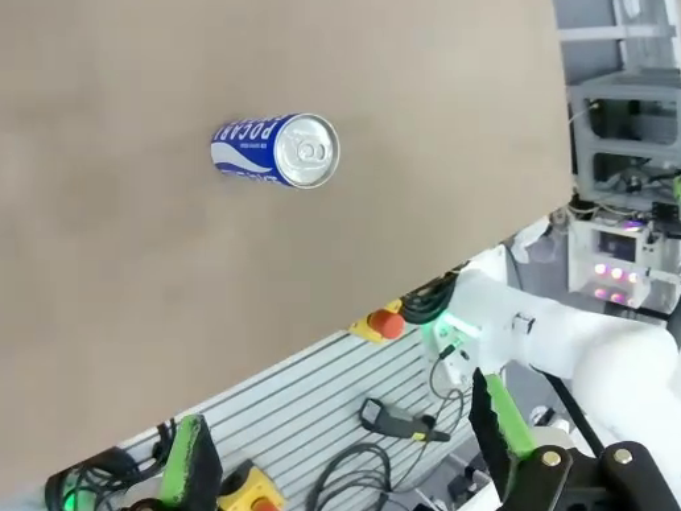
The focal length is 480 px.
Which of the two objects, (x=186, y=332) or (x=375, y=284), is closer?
(x=186, y=332)

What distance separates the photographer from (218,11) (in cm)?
38.4

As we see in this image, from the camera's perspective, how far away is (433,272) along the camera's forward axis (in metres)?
0.610

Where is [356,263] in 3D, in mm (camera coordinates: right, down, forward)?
(19, 9, 535)

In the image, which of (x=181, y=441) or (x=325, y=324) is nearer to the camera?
(x=181, y=441)

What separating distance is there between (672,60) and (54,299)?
3.881 metres

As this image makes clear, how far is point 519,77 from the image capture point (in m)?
0.628

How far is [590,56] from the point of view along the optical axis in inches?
89.09

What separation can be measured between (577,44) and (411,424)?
90.56 inches

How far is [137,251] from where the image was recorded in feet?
1.291

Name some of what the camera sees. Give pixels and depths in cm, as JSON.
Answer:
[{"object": "can", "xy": [276, 151], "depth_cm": 30.8}]

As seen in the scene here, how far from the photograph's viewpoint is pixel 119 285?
1.278 feet

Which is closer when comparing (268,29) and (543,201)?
(268,29)

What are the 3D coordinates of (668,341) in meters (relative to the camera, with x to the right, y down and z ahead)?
(0.485, 0.122, 0.583)

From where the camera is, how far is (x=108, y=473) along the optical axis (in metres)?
0.535

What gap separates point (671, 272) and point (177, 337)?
2671 millimetres

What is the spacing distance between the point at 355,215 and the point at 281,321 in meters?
0.139

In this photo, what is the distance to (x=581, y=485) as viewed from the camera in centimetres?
8.4
